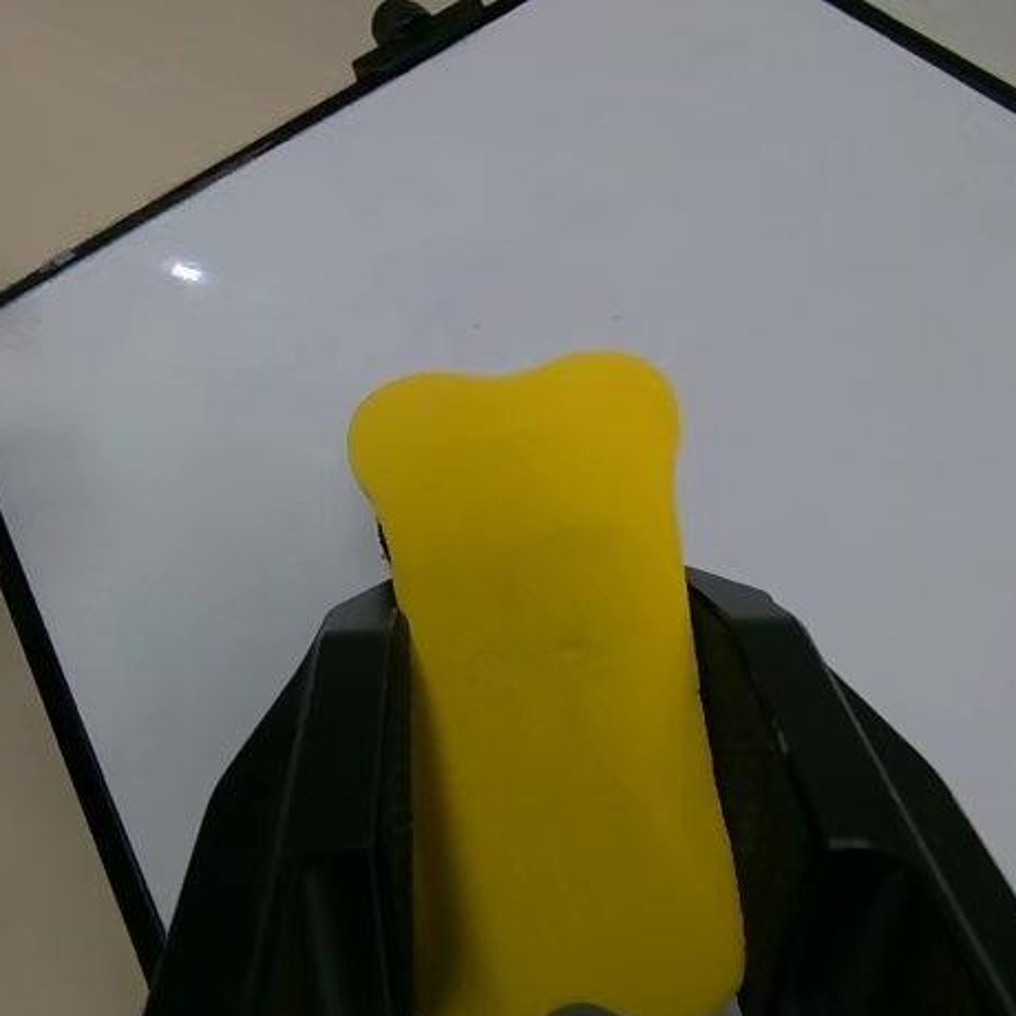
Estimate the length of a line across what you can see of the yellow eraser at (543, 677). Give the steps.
Actual size ≈ 6.3 cm
Endpoints: (508, 375), (582, 1000)
Apparent size = √((582 − 508)² + (1000 − 375)²) = 629 px
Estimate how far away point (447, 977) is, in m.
0.077
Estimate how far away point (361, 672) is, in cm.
7.9
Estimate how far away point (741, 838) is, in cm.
7.4
